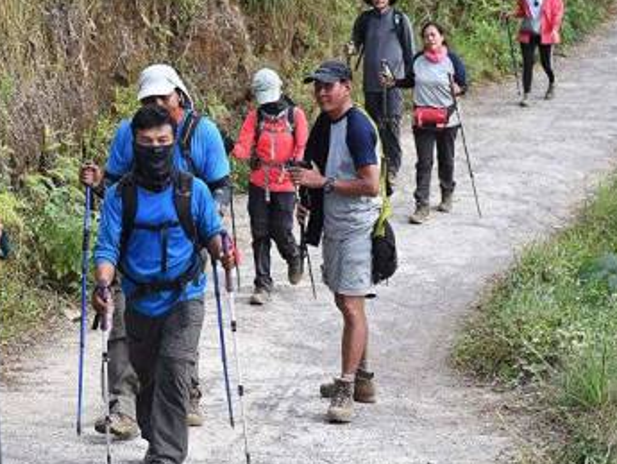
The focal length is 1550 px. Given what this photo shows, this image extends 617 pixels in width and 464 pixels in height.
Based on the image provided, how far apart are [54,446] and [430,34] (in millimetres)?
7599

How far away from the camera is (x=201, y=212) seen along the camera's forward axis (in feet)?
25.6

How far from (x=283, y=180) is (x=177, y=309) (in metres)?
4.46

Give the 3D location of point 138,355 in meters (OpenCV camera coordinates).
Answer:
(-0.87, 0.63, 7.88)

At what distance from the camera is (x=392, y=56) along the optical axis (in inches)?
610

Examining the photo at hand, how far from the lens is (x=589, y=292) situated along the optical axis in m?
11.9

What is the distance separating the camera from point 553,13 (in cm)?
2083

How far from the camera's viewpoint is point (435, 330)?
12025 mm

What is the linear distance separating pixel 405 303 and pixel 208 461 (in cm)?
451

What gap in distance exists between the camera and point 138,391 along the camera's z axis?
8222 millimetres

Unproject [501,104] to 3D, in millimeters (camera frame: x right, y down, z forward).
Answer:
(2692, -1771, 21798)

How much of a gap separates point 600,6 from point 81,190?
1851cm

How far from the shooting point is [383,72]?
50.4 feet

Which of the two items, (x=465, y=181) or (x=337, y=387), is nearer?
(x=337, y=387)

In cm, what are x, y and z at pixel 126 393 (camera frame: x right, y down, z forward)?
(-105, 92, 883)

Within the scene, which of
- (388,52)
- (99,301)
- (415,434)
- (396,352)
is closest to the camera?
(99,301)

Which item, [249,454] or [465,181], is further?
[465,181]

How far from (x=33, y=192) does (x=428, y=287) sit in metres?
3.42

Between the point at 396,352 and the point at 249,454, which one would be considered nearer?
the point at 249,454

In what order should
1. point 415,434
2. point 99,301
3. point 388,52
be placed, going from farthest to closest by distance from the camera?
point 388,52 → point 415,434 → point 99,301

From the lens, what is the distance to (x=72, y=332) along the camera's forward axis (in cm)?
1141

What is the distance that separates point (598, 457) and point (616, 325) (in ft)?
8.71

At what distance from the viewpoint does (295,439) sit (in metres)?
9.01
